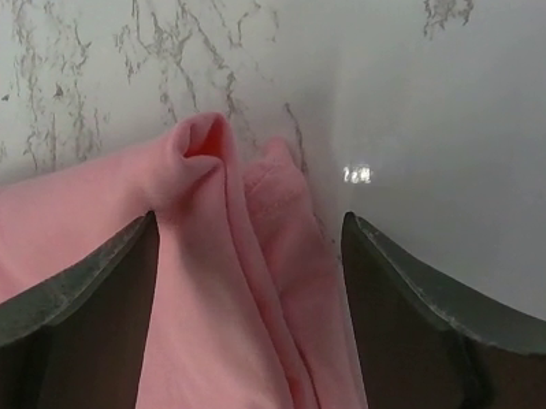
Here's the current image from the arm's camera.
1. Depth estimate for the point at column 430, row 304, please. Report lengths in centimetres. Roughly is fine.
9 centimetres
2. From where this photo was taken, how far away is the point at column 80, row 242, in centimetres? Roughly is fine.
17 centimetres
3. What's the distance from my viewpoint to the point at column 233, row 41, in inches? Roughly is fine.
7 inches
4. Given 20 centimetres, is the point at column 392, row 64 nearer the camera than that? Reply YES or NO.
YES
